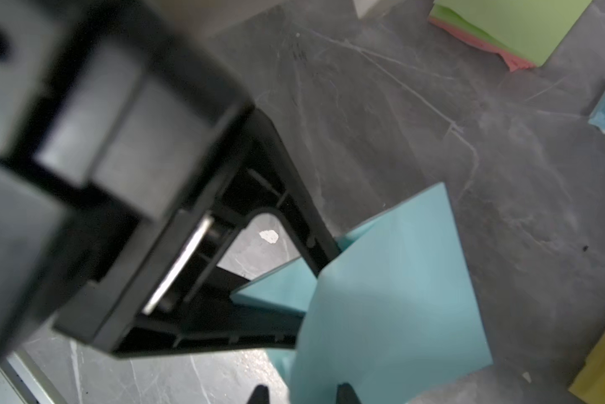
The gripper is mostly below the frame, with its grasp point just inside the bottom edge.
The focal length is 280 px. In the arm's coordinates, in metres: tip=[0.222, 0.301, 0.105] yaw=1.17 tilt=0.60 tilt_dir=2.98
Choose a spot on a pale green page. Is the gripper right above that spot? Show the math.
Pale green page: pixel (529, 21)
Where the gripper would land: (318, 339)
Gap right in the picture ≈ 0.130 m
Gap up in the picture ≈ 0.183 m
Picture right, in the arm's axes = (cos(yaw), sin(yaw)) = (cos(1.17), sin(1.17)) = (0.390, 0.921)
Picture up, in the arm's axes = (-sin(yaw), cos(yaw)) = (-0.921, 0.390)
Move = gap right * picture right + gap up * picture up = 0.130 * (0.390, 0.921) + 0.183 * (-0.921, 0.390) = (-0.118, 0.191) m
Target = tip + move = (0.222, 0.301) + (-0.118, 0.191) = (0.104, 0.492) m
Length of the move = sqrt((-0.118)^2 + 0.191^2) = 0.225 m
Lined up (within 0.02 m)? 0.225 >= 0.02, so no
